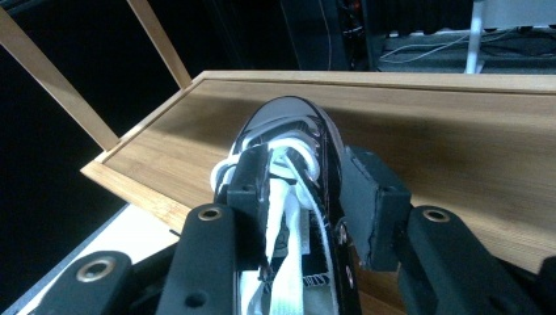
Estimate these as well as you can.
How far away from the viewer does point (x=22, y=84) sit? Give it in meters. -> 0.514 m
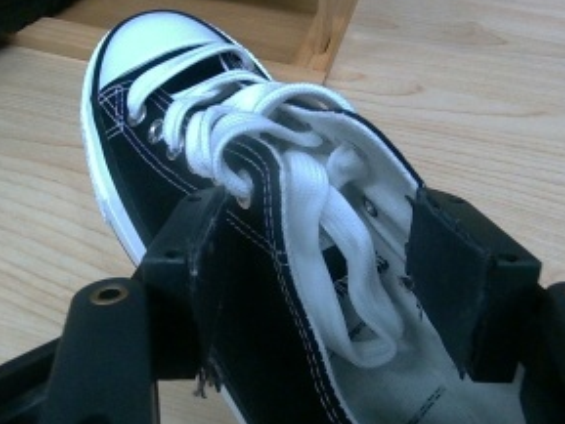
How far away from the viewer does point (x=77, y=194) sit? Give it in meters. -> 0.192 m
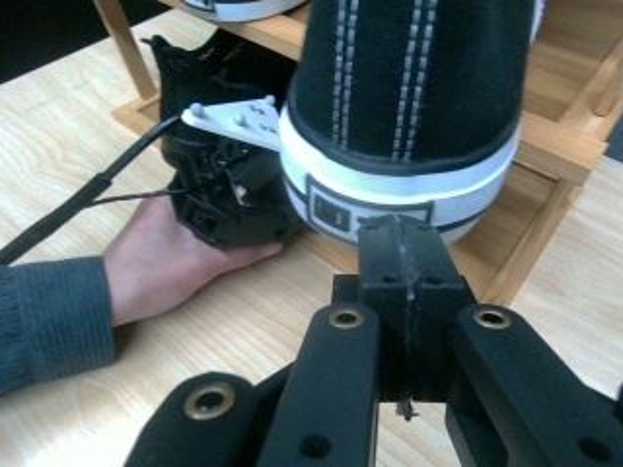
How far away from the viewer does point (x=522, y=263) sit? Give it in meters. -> 0.266 m
